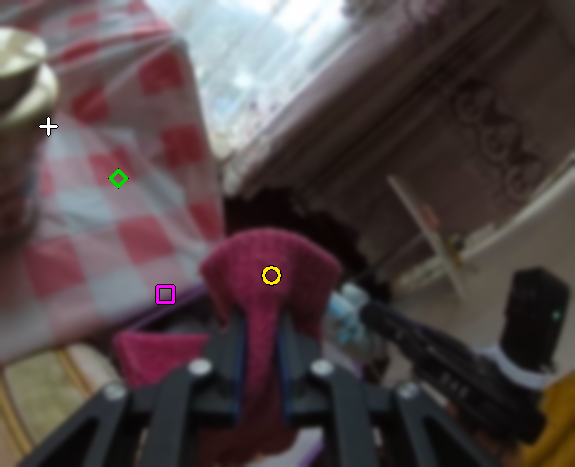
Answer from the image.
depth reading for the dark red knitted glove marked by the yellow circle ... 11.0 cm
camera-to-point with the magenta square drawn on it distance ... 27.4 cm
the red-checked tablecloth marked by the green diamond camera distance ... 30.1 cm
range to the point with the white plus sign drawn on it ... 13.6 cm
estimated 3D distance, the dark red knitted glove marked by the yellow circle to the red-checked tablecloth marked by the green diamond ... 29.2 cm
